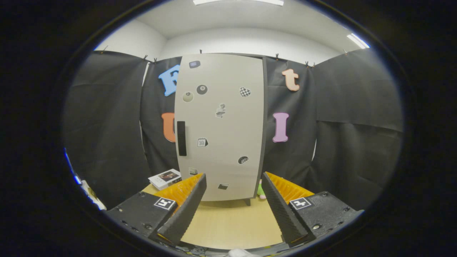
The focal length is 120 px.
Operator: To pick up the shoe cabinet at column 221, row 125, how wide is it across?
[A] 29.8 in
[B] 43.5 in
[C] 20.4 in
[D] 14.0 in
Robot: D
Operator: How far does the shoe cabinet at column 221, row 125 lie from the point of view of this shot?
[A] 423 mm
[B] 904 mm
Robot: A
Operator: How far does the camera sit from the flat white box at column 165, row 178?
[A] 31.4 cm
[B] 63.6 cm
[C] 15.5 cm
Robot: B
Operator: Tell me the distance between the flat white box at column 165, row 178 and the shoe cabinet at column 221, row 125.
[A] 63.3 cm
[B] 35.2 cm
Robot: A
